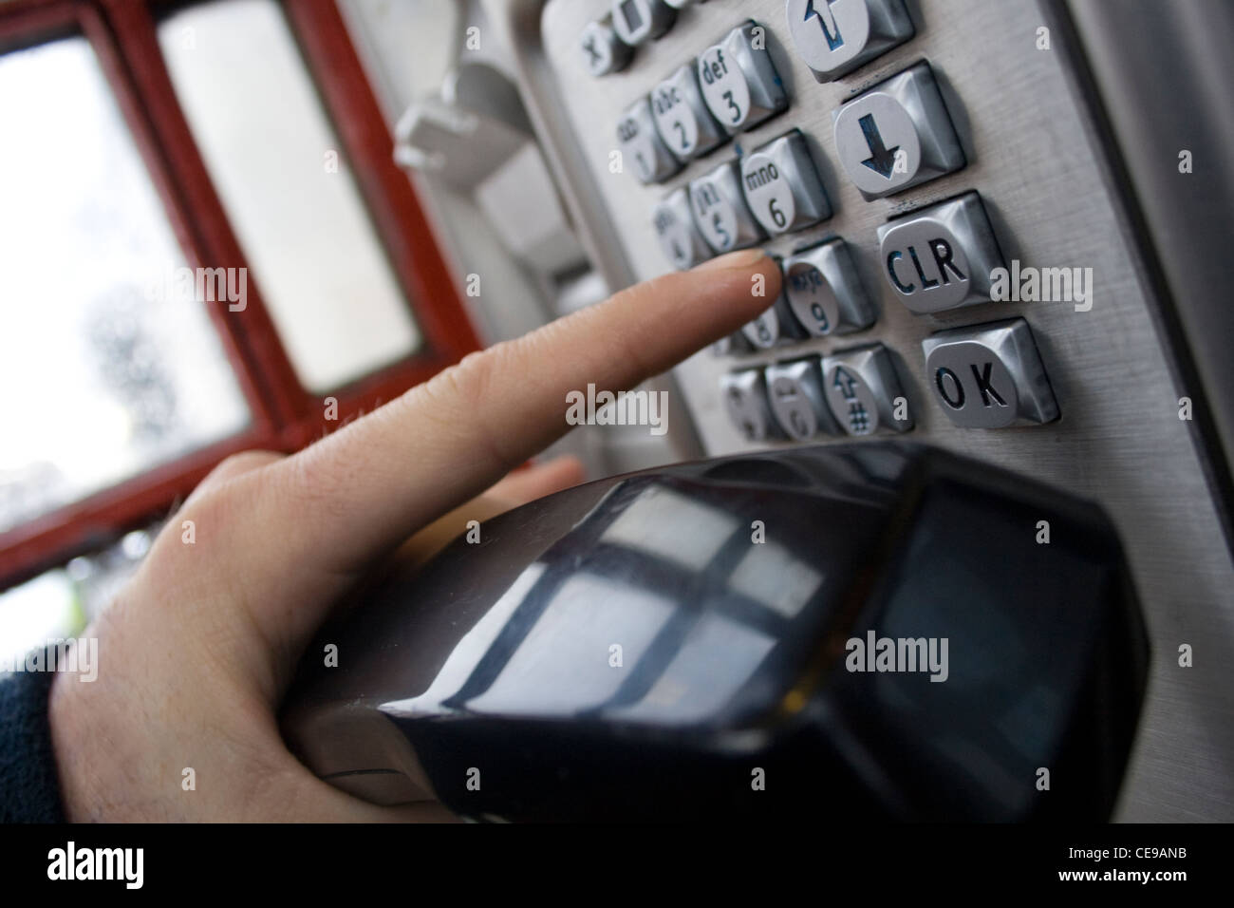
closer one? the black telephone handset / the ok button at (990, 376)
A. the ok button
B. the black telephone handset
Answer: B.
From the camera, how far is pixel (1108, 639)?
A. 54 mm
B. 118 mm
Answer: B.
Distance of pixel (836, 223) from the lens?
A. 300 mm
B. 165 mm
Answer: B.
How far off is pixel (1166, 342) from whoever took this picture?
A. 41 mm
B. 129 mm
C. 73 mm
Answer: B.
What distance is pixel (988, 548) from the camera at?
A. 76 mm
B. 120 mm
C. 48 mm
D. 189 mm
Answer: B.
